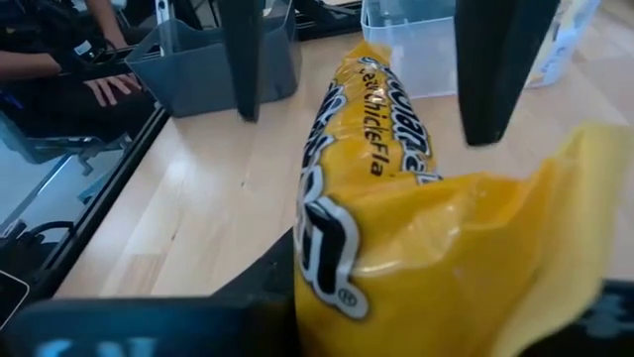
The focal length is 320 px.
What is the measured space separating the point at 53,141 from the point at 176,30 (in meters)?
1.03

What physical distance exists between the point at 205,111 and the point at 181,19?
17.4cm

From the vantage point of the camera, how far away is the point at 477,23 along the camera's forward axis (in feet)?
0.30

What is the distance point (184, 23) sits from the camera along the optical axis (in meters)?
0.47

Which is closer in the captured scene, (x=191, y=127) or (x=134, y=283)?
(x=134, y=283)

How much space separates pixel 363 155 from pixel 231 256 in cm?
20.3

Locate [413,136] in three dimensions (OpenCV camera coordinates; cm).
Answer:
(2.4, -1.0, 8.0)

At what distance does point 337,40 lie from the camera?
0.47 m

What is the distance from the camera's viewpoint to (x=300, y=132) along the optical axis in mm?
338

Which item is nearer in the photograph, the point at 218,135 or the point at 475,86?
the point at 475,86

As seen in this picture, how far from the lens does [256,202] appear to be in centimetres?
28.2

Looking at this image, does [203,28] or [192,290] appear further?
[203,28]

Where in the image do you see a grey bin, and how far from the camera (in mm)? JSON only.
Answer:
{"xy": [214, 68], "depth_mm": 364}

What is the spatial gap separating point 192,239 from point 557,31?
1.123ft

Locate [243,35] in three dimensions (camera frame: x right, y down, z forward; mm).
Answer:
(-18, -35, 78)

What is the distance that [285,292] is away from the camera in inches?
2.42

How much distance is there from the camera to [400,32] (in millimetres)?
298

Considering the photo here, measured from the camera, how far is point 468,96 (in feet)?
0.31
